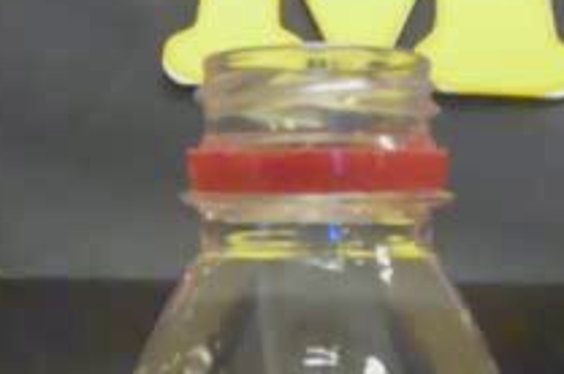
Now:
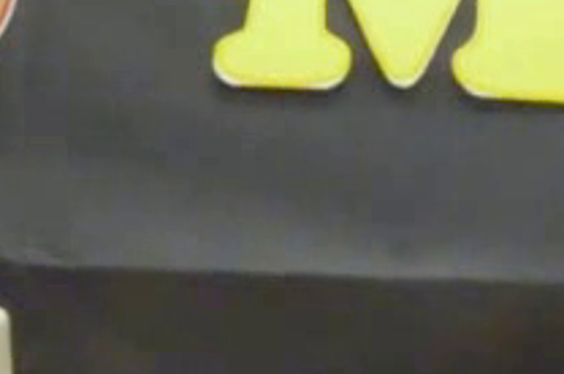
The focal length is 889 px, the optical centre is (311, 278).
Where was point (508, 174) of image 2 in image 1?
[473, 171]
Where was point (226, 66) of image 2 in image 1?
[177, 65]
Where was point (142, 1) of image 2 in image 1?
[90, 1]
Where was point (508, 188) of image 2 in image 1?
[474, 185]
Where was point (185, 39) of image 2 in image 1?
[135, 38]
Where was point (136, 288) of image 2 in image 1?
[84, 297]
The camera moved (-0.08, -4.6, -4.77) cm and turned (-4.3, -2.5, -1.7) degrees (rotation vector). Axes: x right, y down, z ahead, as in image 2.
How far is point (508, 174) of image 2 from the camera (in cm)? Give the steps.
In image 1: (473, 171)
Lens distortion: too large to triangulate
Depth ≈ 71.9 cm
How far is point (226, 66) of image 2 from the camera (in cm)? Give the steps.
In image 1: (177, 65)
Lens distortion: too large to triangulate
Depth ≈ 70.4 cm
